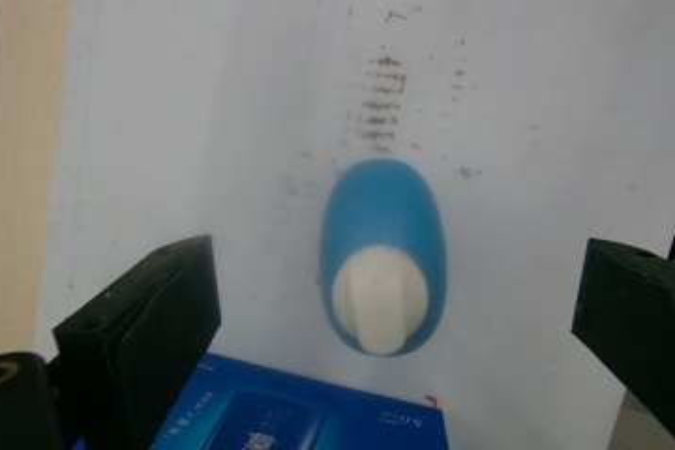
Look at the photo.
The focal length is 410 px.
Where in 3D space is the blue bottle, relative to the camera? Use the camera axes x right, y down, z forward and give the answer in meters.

(0.010, 0.006, 0.148)

